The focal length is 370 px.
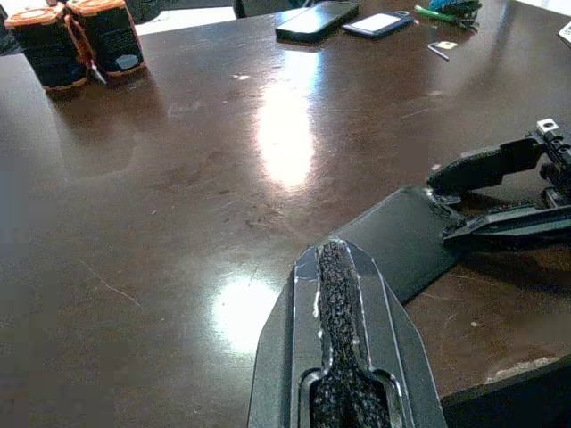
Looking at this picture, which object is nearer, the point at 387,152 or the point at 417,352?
the point at 417,352

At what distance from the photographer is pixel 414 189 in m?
0.265

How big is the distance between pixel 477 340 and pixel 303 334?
5.80 inches

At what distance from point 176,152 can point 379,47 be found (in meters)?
0.324

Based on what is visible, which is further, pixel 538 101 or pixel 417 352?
pixel 538 101

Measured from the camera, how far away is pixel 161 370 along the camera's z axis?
0.594 feet

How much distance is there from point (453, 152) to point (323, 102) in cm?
14.6

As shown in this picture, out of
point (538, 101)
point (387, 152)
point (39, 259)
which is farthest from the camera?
point (538, 101)

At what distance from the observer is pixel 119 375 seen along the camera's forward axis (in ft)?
0.593

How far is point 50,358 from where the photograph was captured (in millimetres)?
191

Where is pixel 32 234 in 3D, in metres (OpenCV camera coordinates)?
(-0.186, 0.014, 0.267)

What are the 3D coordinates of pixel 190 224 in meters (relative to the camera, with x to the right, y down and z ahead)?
(-0.068, 0.007, 0.261)

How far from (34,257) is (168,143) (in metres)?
0.153

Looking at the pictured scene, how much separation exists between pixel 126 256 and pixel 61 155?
0.178 metres

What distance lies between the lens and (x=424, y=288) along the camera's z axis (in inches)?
8.07

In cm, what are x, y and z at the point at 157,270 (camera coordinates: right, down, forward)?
(-8.1, 3.5, 23.0)

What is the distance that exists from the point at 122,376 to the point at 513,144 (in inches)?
10.40

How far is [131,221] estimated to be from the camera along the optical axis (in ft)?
0.879

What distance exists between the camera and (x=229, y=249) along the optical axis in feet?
0.783

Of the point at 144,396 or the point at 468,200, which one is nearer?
the point at 144,396

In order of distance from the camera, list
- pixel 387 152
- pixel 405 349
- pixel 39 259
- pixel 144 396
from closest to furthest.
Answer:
pixel 405 349 < pixel 144 396 < pixel 39 259 < pixel 387 152

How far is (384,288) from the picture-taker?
8.6cm

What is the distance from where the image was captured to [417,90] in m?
0.389
